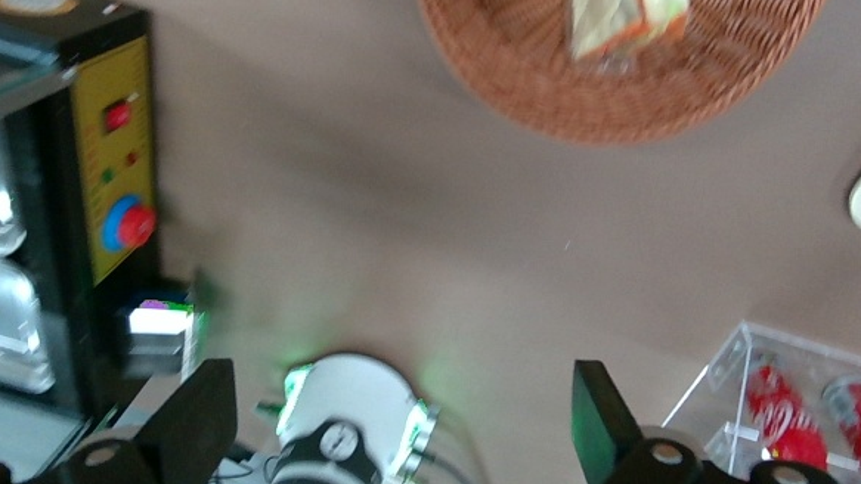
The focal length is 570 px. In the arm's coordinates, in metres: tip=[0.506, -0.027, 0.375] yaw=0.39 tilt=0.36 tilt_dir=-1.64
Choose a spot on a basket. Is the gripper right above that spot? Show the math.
Basket: pixel (479, 43)
Spot straight below the gripper: (504, 48)
Error right in the picture ≈ -0.020 m
Error up in the picture ≈ 0.005 m
Picture right, in the arm's axes = (cos(yaw), sin(yaw)) = (cos(0.39), sin(0.39)) = (0.925, 0.380)
Picture up, in the arm's axes = (-sin(yaw), cos(yaw)) = (-0.380, 0.925)
Move = error right × picture right + error up × picture up = -0.020 × (0.925, 0.380) + 0.005 × (-0.380, 0.925) = (-0.020, -0.003) m
Goal = tip + move = (0.506, -0.027) + (-0.020, -0.003) = (0.486, -0.030) m
Length of the move = √((-0.020)² + (-0.003)²) = 0.02022 m
Lined up (within 0.02 m)? 0.02022 ≥ 0.02, so no
